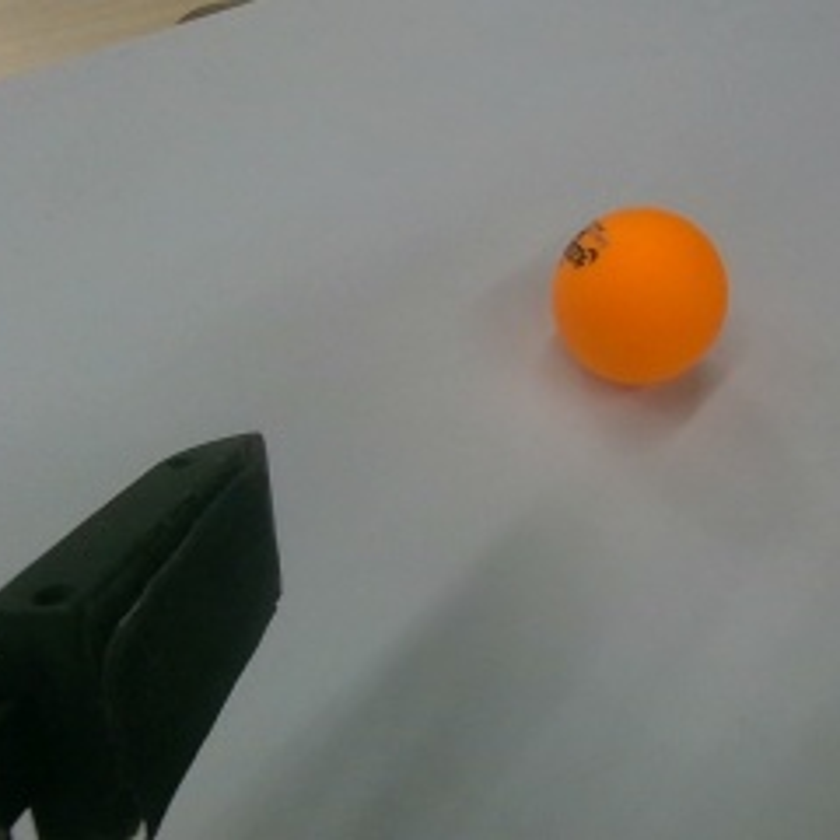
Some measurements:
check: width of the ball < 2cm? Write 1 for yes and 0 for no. 0
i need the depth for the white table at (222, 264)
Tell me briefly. Around 19.6cm.
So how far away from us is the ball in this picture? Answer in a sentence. The camera is 16.0cm from the ball.
